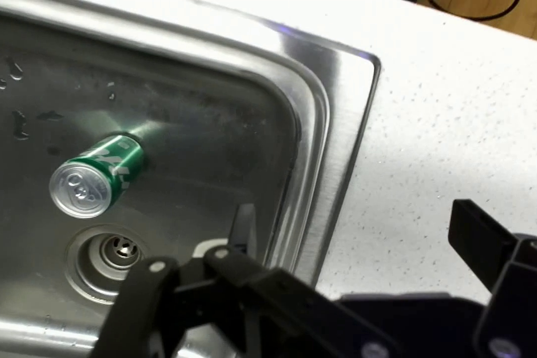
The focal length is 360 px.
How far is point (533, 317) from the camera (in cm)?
8.1
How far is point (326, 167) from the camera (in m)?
0.31
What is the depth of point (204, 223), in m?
0.46
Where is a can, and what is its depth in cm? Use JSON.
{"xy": [90, 180], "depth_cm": 32.5}
